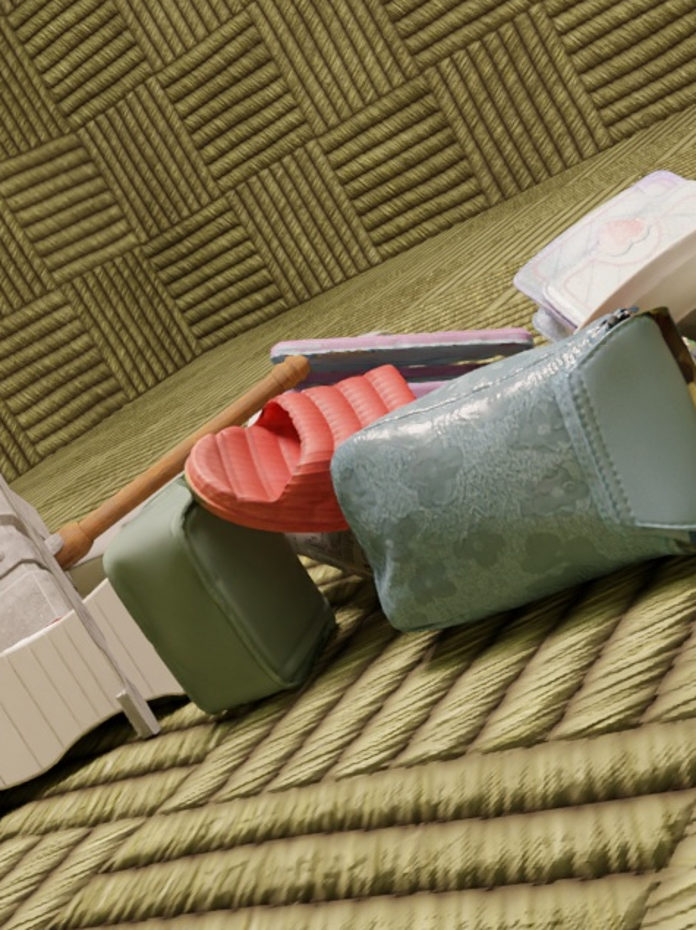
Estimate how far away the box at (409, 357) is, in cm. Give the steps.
Edge pixels: (269, 357), (534, 345)
True span ≈ 21.5 cm
Span in pixels = √((534 - 269)² + (357 - 345)²) = 265 px
Focal length ≈ 1340 px
Distance from the camera = focal length · true span / span in pixels = 1340 · 21.5 / 265 = 108.7 cm
